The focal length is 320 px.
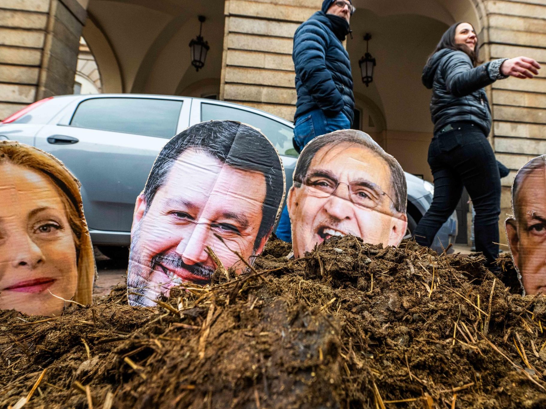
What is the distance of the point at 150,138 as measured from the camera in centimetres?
298

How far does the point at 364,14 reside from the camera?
8018 mm

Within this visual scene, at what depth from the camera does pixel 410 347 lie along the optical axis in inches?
36.7

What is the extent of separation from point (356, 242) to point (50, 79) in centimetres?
580

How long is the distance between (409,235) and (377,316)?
2.22 meters

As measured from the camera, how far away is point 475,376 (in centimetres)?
86

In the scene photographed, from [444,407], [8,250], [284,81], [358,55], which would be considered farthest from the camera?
[358,55]

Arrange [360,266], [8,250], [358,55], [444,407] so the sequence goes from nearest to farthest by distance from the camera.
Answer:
[444,407] < [360,266] < [8,250] < [358,55]

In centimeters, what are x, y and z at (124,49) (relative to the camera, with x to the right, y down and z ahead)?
(-427, -451, 962)

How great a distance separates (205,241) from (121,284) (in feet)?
2.33

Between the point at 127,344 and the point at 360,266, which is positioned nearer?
the point at 127,344

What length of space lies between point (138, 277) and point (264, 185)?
0.83 m

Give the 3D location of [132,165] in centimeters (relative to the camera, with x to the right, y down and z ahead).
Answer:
(-119, -34, 285)

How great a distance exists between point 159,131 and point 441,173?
246 centimetres

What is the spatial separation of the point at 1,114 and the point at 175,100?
353 cm

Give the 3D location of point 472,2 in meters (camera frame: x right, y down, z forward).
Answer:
(3.60, -3.64, 5.45)

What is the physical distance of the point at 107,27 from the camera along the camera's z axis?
30.0 ft

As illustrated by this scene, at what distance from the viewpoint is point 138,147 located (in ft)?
9.51

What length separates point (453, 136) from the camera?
2090 millimetres

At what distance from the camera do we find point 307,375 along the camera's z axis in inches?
25.5

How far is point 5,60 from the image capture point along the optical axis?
16.7 ft

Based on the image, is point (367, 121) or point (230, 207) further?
point (367, 121)

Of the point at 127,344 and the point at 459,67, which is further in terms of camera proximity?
the point at 459,67
